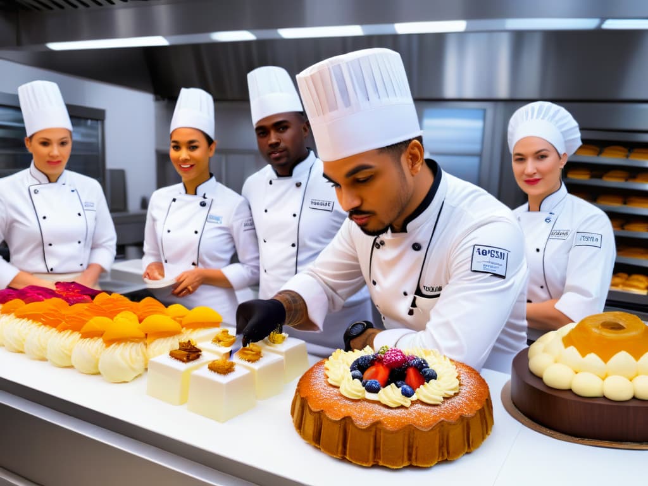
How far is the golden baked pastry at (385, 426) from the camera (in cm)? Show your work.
Edge pixels: (291, 416), (493, 416)
Real size: about 38.2 cm
Size in the image = 493 - 291 = 202 px
Focal length: about 510 px
Distance = focal length * real size / size in the image = 510 * 38.2 / 202 = 96.4 cm
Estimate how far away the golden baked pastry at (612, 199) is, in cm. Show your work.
Edge pixels: (596, 199), (624, 201)
Real size: about 18.5 cm
Size in the image = sqrt((624 - 596)^2 + (201 - 199)^2) = 28 px
Distance = focal length * real size / size in the image = 510 * 18.5 / 28 = 337.0 cm
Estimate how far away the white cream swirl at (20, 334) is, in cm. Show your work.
Edge pixels: (26, 318), (8, 351)
Real size: about 11.0 cm
Size in the image = sqrt((26 - 8)^2 + (351 - 318)^2) = 38 px
Distance = focal length * real size / size in the image = 510 * 11.0 / 38 = 147.6 cm
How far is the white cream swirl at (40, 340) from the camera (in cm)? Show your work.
Edge pixels: (45, 325), (33, 359)
Real size: about 10.4 cm
Size in the image = sqrt((45 - 33)^2 + (359 - 325)^2) = 36 px
Distance = focal length * real size / size in the image = 510 * 10.4 / 36 = 147.3 cm
